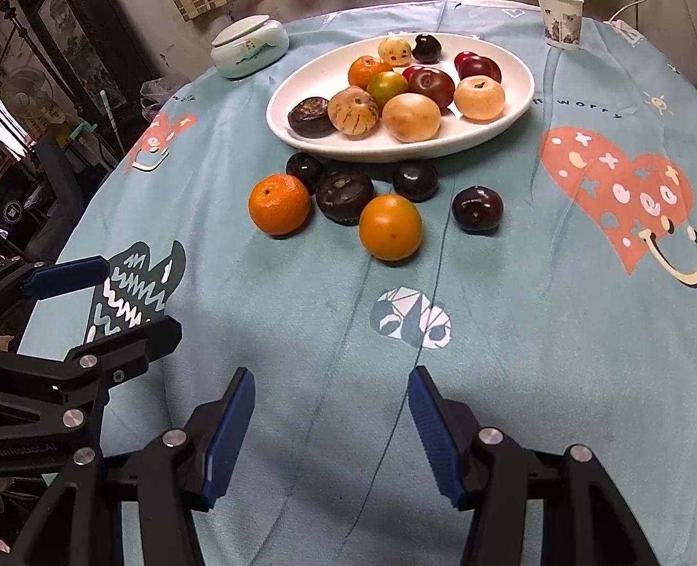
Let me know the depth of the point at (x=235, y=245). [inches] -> approximately 9.6 in
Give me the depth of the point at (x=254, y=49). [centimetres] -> approximately 40.3 cm
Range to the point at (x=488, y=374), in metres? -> approximately 0.152 m
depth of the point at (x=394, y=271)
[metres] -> approximately 0.196 m
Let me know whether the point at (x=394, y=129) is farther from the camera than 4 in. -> yes
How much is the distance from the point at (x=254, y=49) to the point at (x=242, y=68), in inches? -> approximately 1.5 in
